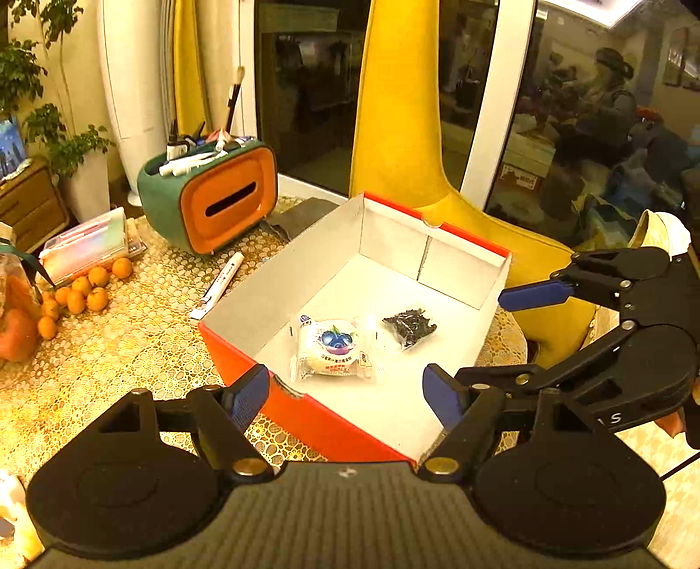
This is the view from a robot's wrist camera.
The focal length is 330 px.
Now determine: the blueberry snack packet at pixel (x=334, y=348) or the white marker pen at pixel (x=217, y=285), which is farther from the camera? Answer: the white marker pen
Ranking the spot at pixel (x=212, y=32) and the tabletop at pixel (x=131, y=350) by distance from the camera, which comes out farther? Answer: the spot at pixel (x=212, y=32)
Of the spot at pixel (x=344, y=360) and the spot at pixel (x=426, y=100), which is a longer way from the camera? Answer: the spot at pixel (x=426, y=100)
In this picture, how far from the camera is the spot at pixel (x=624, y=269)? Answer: 5.9 inches
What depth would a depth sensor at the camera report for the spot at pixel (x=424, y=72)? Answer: 17.3 inches
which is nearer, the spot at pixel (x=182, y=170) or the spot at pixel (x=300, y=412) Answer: the spot at pixel (x=300, y=412)
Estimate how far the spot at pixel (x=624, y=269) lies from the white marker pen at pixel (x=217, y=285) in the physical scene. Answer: 17.5 inches
